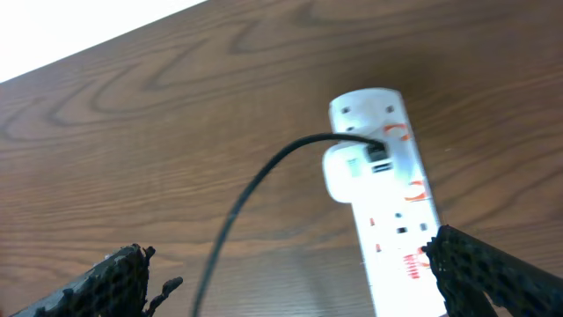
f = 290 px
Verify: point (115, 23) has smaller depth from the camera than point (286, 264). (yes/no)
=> no
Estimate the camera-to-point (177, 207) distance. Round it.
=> approx. 13 in
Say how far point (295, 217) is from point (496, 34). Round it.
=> approx. 11 in
